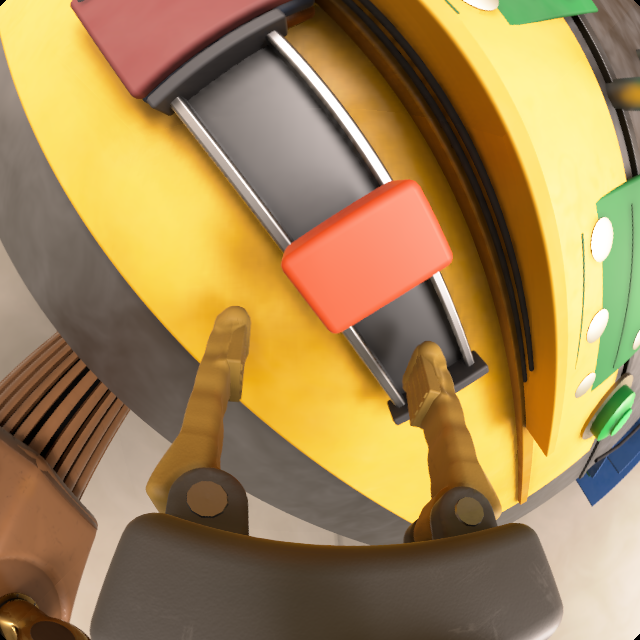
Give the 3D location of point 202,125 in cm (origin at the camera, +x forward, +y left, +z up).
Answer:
(9.0, 5.2, 8.6)

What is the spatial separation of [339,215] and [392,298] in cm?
3.5

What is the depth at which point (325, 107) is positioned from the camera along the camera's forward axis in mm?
92

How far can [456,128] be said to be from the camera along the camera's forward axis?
85 mm

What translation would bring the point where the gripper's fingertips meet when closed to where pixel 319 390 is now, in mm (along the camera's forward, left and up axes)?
(51, 6, -35)

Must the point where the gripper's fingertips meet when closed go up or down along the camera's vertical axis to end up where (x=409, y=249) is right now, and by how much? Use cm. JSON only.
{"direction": "up", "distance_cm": 3.9}

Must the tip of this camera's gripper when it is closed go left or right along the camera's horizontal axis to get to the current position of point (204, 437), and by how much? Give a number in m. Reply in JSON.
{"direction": "left", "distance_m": 0.037}

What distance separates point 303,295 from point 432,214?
52 millimetres

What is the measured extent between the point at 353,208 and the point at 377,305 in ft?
0.114

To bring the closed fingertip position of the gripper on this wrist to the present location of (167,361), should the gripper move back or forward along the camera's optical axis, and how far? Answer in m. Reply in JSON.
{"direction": "forward", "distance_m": 0.049}

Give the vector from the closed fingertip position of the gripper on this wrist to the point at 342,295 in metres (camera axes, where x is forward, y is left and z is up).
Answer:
(-0.044, -0.002, 0.023)

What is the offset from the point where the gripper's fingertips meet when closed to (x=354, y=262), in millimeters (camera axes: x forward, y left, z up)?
(-49, -5, 34)

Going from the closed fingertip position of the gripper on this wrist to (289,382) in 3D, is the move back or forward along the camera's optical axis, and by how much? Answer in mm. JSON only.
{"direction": "forward", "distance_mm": 47}

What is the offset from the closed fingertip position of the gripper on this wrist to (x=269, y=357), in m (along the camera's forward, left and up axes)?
(0.037, 0.039, -0.009)

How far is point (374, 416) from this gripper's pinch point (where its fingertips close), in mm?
98

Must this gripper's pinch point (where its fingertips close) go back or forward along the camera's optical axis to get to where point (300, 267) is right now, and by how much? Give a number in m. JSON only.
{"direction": "back", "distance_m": 0.049}

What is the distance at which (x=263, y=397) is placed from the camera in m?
0.187

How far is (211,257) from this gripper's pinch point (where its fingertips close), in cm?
8.3

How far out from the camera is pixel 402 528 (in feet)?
1.233

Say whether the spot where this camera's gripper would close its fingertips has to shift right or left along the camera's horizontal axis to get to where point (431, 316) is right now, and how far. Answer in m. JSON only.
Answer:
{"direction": "right", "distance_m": 0.059}
